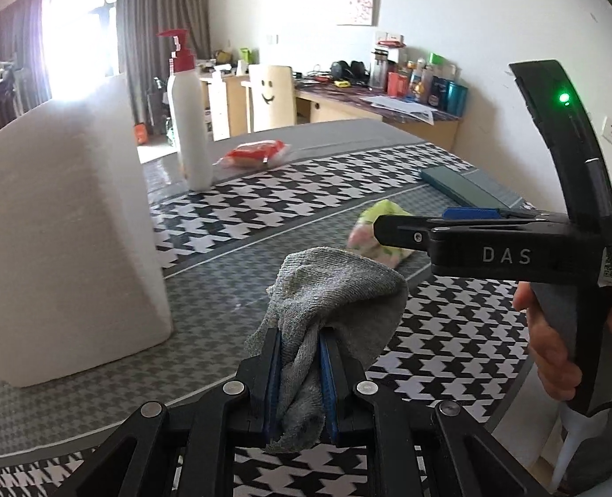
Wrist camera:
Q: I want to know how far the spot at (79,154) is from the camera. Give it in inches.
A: 2.9 in
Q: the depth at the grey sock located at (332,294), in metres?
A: 0.118 m
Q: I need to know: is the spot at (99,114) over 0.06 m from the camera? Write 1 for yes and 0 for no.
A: 1
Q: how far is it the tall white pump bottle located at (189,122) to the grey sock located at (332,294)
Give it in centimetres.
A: 24.1 cm
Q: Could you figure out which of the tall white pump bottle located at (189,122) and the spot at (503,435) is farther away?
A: the tall white pump bottle located at (189,122)
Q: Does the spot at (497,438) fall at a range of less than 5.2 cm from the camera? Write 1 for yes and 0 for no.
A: 0
